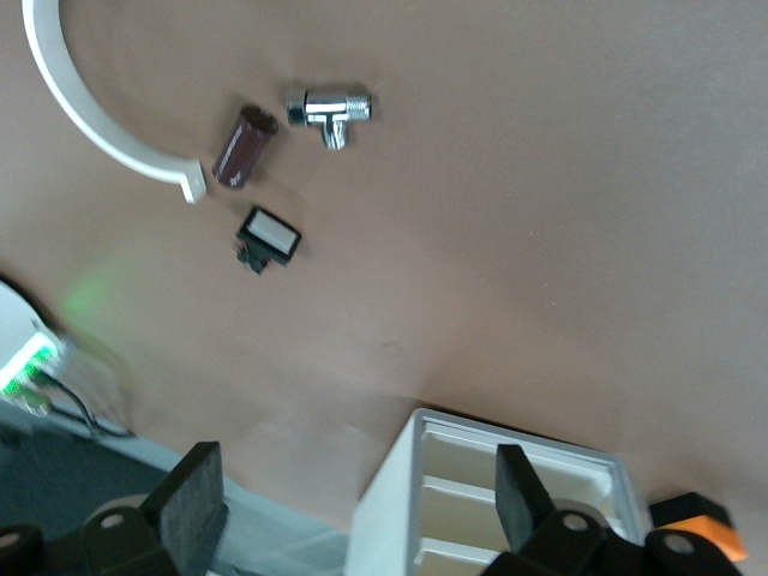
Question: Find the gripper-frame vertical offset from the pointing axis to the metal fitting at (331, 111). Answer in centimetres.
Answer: For the arm to point straight at the metal fitting at (331, 111), its up/down shift in the end effector's frame is 17.3 centimetres up.

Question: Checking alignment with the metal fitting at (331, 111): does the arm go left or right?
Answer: The side of the gripper that the metal fitting at (331, 111) is on is the left.

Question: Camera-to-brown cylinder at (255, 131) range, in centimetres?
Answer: The photo places the brown cylinder at (255, 131) at a depth of 33.2 centimetres.

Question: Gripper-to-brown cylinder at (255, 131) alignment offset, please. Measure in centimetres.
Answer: The lateral and vertical move bringing the gripper in line with the brown cylinder at (255, 131) is 8.5 centimetres to the left and 16.3 centimetres up.

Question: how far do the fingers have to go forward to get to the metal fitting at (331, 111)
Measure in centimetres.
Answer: Moving straight along its axis, the tool tip reaches the level of the metal fitting at (331, 111) after 17.1 centimetres.

